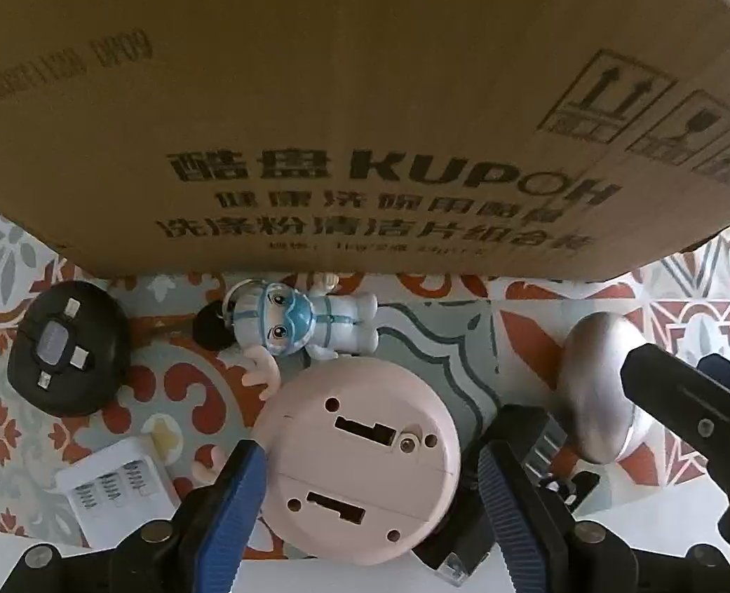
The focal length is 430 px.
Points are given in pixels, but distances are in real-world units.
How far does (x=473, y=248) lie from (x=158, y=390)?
0.131 metres

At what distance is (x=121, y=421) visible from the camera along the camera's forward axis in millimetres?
151

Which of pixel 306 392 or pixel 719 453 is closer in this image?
pixel 719 453

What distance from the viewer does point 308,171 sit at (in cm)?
9.0

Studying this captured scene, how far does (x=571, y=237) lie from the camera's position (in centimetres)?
12.5

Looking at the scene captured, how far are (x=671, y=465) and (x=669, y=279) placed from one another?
10.0cm

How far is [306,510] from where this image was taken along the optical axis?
11.8cm

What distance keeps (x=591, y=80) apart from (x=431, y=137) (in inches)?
1.24

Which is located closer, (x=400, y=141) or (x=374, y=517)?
(x=400, y=141)

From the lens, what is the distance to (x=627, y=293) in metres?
0.188

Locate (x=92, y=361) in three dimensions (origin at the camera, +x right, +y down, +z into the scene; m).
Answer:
(-0.100, 0.021, 0.134)

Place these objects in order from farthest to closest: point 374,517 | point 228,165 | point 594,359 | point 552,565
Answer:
point 594,359 > point 374,517 > point 228,165 > point 552,565

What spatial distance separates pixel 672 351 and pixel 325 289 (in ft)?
0.589

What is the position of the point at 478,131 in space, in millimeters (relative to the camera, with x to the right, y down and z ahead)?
(21, -31, 74)

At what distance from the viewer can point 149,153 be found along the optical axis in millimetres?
76

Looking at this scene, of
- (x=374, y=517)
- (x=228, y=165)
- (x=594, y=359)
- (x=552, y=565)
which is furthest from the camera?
(x=594, y=359)

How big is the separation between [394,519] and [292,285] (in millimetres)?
94

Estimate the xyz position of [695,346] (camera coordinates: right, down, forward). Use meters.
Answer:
(0.182, 0.023, 0.185)

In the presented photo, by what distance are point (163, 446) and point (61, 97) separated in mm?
138

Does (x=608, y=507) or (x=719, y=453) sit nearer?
(x=719, y=453)

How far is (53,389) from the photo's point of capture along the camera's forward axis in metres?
0.129

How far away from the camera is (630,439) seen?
0.464ft

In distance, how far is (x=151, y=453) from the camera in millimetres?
143
